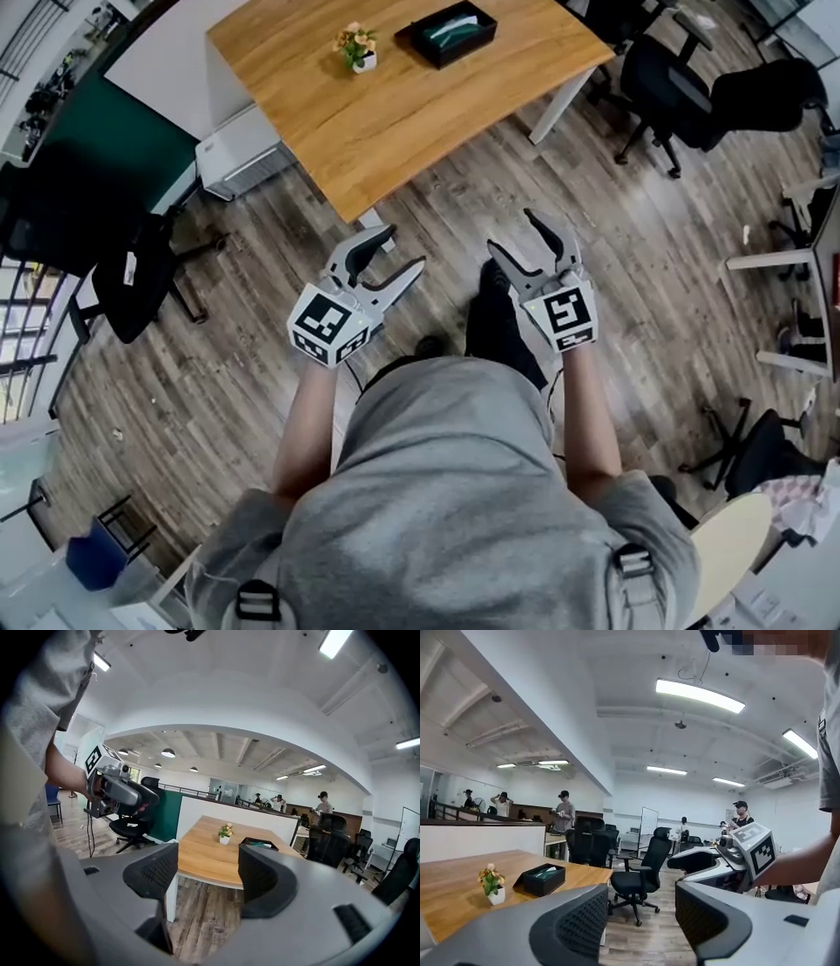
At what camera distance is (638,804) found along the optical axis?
5.08 metres

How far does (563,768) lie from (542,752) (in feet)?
3.21

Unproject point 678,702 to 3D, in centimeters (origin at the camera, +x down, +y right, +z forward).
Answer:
(-196.3, 91.8, 229.3)

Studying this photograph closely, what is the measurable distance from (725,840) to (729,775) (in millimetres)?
5590

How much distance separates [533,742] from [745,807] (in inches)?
235.16

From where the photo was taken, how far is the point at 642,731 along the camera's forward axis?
3.28 meters

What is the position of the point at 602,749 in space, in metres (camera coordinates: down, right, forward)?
(-1.291, -0.738, 3.477)

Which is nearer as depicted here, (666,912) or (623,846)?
(666,912)

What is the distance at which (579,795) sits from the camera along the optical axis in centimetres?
520.4

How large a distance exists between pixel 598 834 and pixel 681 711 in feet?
9.46

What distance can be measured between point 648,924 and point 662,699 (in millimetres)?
3648

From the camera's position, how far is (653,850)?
1600 millimetres

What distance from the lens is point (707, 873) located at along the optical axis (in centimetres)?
16.5

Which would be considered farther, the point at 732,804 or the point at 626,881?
the point at 732,804

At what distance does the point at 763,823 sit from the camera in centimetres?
324.2

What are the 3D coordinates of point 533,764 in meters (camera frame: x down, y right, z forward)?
(-1.288, -3.414, 4.182)

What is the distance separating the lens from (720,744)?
3.08 metres

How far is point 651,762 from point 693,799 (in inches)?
90.73

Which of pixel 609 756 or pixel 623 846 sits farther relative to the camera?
pixel 623 846

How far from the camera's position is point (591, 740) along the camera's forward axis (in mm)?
2771

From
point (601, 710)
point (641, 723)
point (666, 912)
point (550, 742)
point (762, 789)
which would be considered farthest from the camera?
point (762, 789)

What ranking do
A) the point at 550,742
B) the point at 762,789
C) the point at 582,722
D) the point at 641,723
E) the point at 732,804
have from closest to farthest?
1. the point at 550,742
2. the point at 582,722
3. the point at 641,723
4. the point at 762,789
5. the point at 732,804

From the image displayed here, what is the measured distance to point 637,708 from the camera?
254.7 cm
